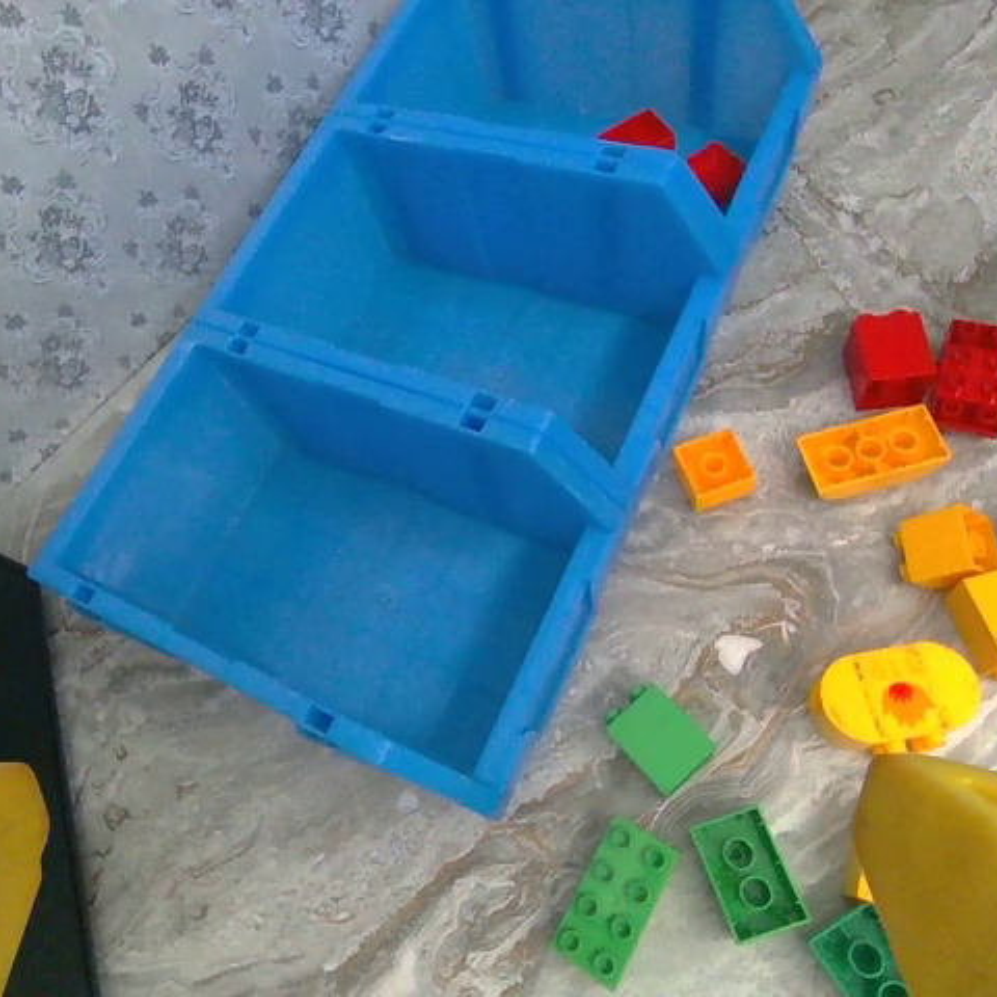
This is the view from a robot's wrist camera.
> Would the blue tray at pixel (362,503) be too far for the gripper if its fingertips can move just 6 inches?
yes
> Can you tell me whether the small green brick at pixel (661,738) is more than 5 inches from the gripper's fingertips in a straight line?
yes
